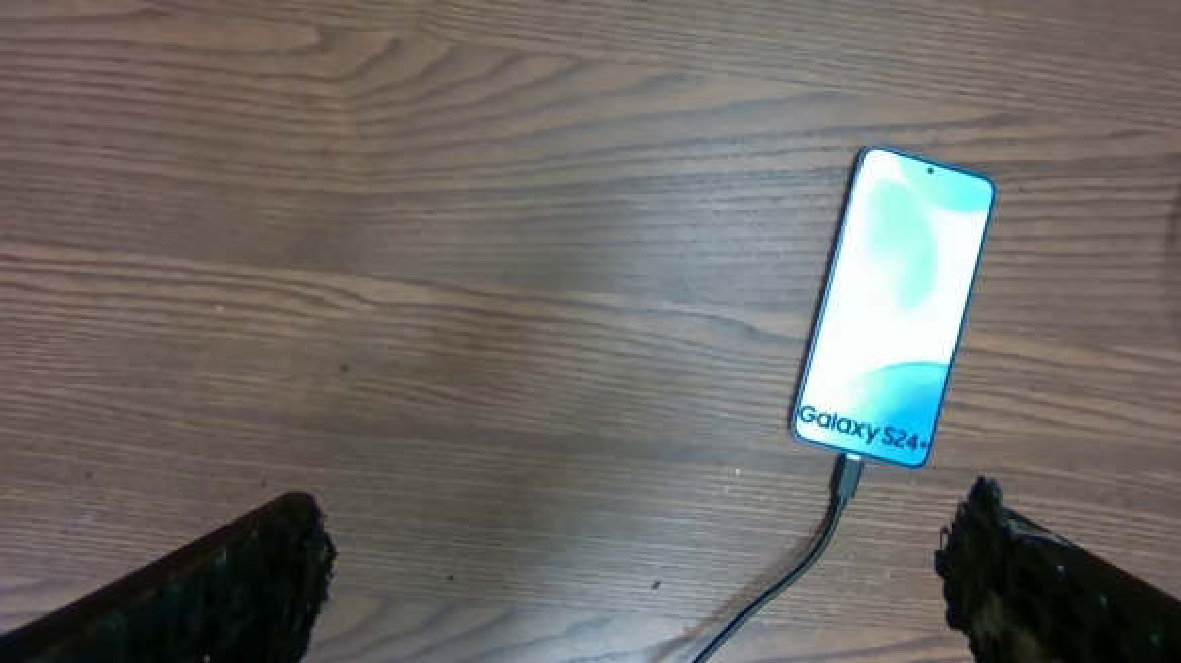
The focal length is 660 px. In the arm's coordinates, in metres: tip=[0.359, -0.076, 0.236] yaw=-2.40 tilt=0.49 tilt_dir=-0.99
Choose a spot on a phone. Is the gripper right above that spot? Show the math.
Phone: at (919, 205)
Going straight down, the gripper lands at: (605, 380)
Offset right in the image: about 0.161 m
Offset up in the image: about 0.093 m
Image right, in the arm's axes = (cos(yaw), sin(yaw)) = (cos(-2.40), sin(-2.40)) = (-0.737, -0.675)
Image up, in the arm's axes = (-sin(yaw), cos(yaw)) = (0.675, -0.737)
Move = offset right * image right + offset up * image up = 0.161 * (-0.737, -0.675) + 0.093 * (0.675, -0.737) = (-0.056, -0.177) m
Target = tip + move = (0.359, -0.076) + (-0.056, -0.177) = (0.303, -0.253) m
Distance to move = sqrt((-0.056)^2 + (-0.177)^2) = 0.186 m
Lined up (within 0.02 m)? 0.186 >= 0.02, so no
